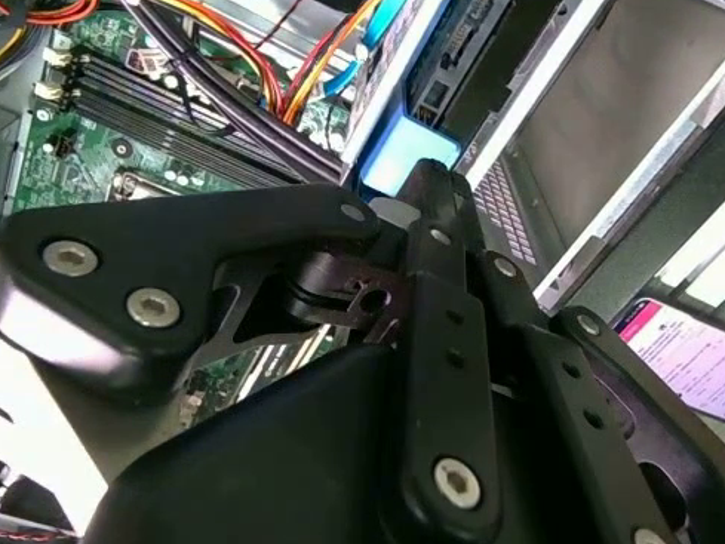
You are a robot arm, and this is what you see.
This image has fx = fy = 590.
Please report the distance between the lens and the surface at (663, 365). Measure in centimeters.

It's roughly 43.3 centimeters from the lens.

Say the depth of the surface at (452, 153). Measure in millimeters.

The camera is 181 millimeters from the surface at (452, 153).

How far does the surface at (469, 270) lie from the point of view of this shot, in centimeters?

That's 12.8 centimeters.

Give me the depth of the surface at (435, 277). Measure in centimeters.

Looks like 10.2 centimeters.

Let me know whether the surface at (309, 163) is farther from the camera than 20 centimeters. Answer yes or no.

Yes

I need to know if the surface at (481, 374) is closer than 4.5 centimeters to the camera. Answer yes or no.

No

